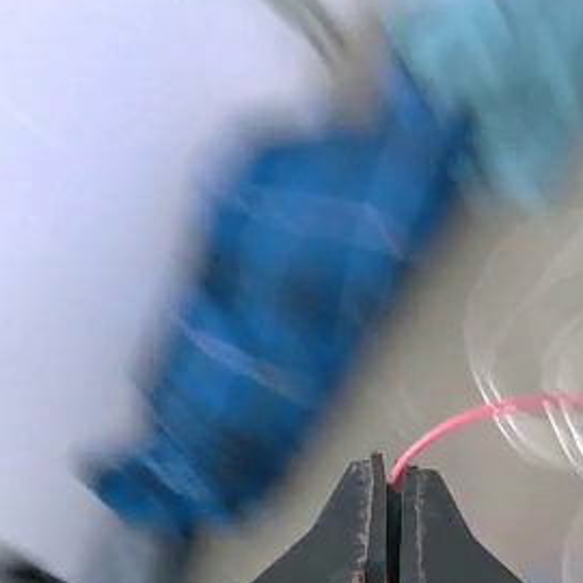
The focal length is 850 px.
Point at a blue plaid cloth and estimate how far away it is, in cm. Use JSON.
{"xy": [322, 221], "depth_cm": 62.4}
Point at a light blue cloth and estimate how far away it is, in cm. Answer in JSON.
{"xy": [506, 42], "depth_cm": 55.8}
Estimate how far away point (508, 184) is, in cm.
57.7
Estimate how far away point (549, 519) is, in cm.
50.1
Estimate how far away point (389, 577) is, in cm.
9.5
